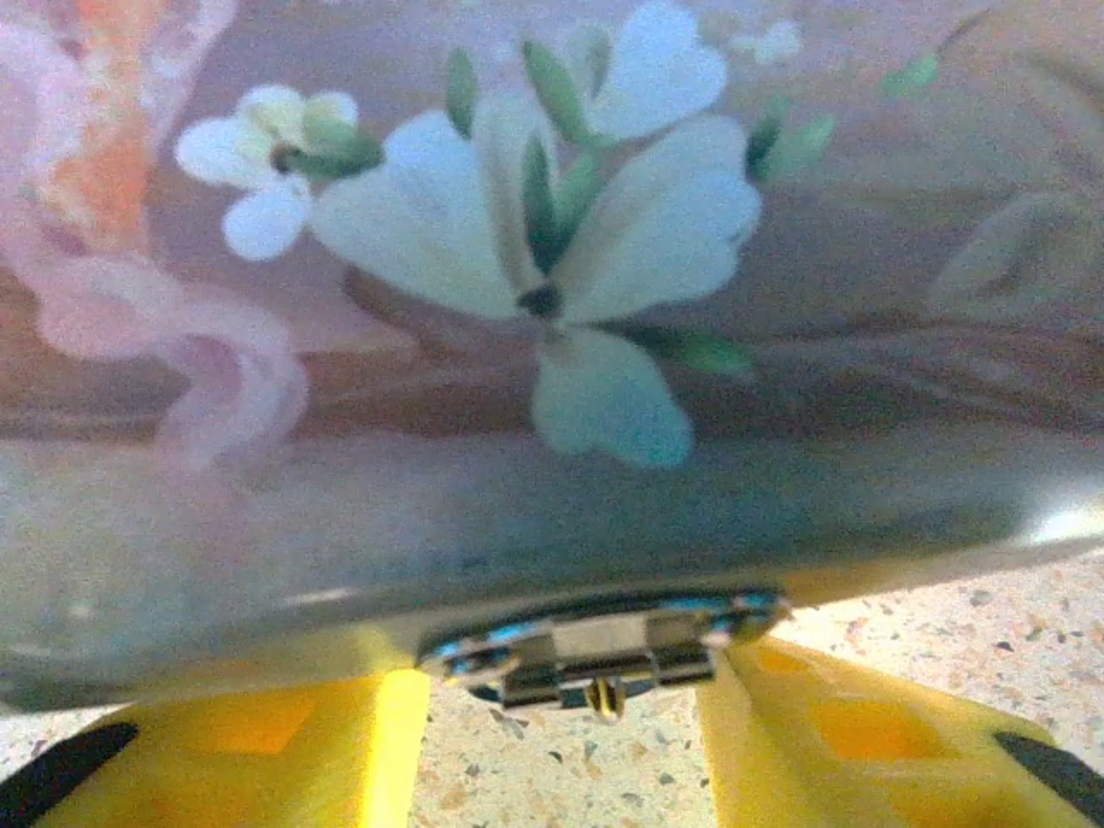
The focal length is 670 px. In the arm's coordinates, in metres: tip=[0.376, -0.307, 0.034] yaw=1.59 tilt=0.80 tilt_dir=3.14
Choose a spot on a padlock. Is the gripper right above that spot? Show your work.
Padlock: pixel (604, 659)
Spot straight below the gripper: (561, 659)
Gap right in the picture ≈ 0.003 m
Gap up in the picture ≈ 0.001 m
Picture right, in the arm's axes = (cos(yaw), sin(yaw)) = (cos(1.59), sin(1.59)) = (-0.019, 1.000)
Picture up, in the arm's axes = (-sin(yaw), cos(yaw)) = (-1.000, -0.019)
Move = gap right × picture right + gap up × picture up = 0.003 × (-0.019, 1.000) + 0.001 × (-1.000, -0.019) = (-0.001, 0.003) m
Goal = tip + move = (0.376, -0.307) + (-0.001, 0.003) = (0.375, -0.304) m
Distance to move = √((-0.001)² + 0.003²) = 0.003 m
Lined up (within 0.02 m)? 0.003 < 0.02, so yes
